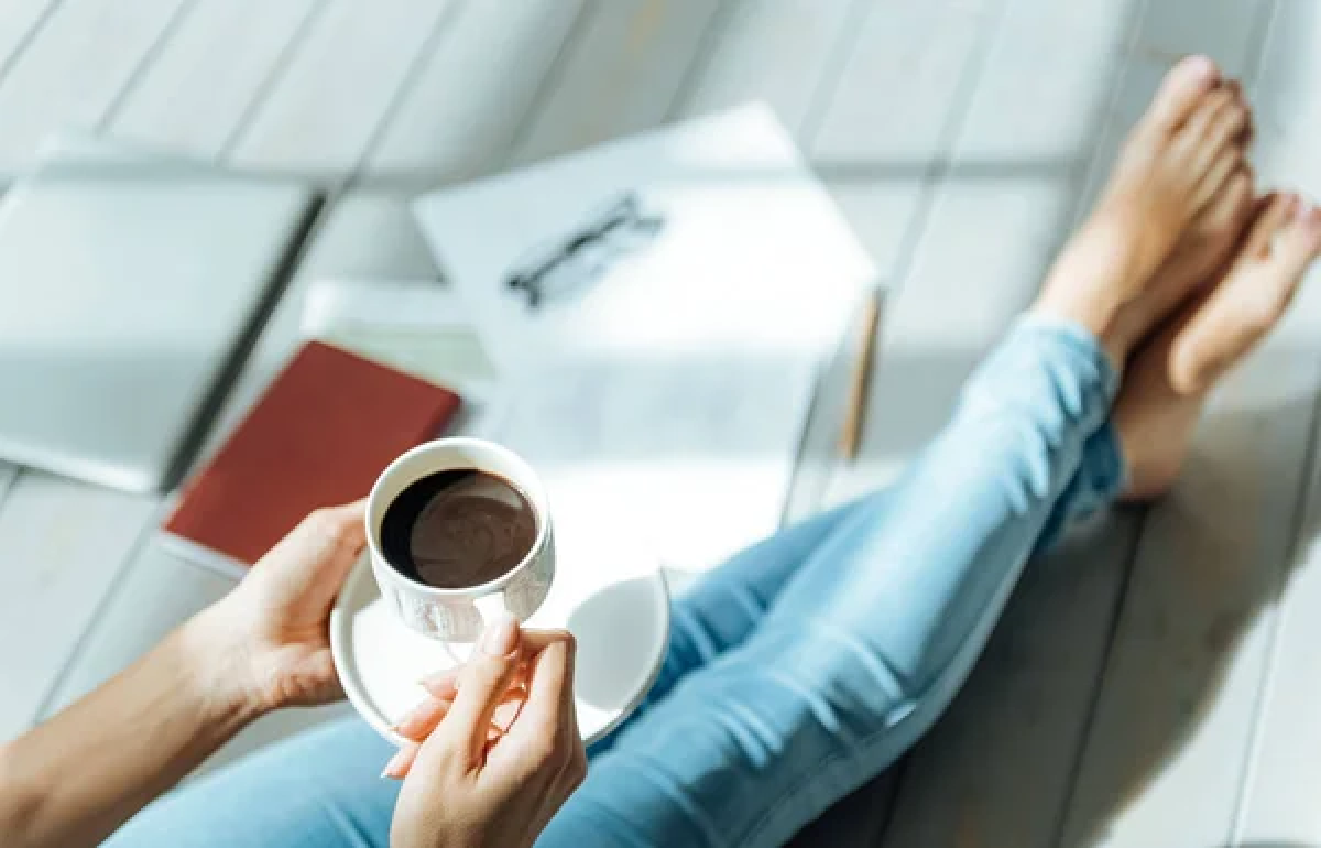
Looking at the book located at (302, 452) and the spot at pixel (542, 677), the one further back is the book located at (302, 452).
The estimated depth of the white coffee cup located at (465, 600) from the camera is eighty-eight centimetres.
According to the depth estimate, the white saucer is ninety-eight centimetres from the camera.
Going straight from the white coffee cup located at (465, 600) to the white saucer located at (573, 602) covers eleven centimetres.
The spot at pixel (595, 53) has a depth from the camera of one hundred forty-one centimetres.
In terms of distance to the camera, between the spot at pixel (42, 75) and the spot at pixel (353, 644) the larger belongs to the spot at pixel (42, 75).
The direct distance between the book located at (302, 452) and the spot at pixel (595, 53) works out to thirty-eight centimetres.
